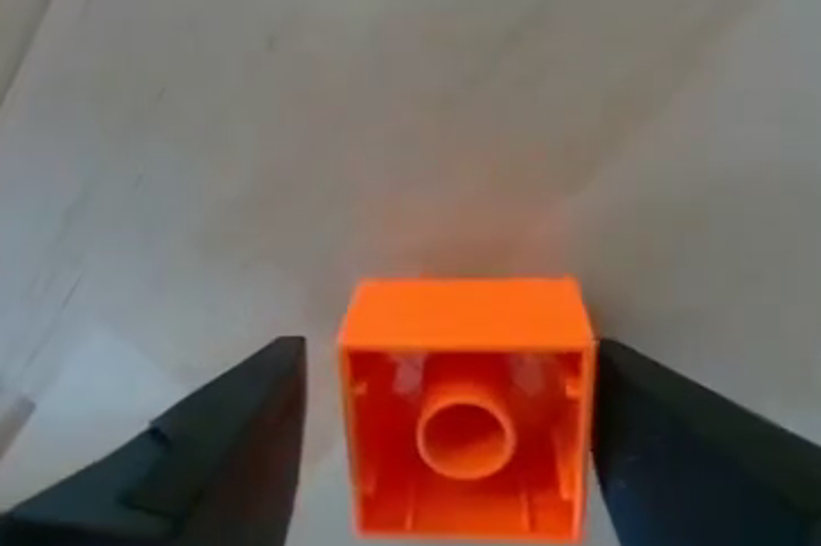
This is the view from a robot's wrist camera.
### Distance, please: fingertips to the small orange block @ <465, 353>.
0.6 in

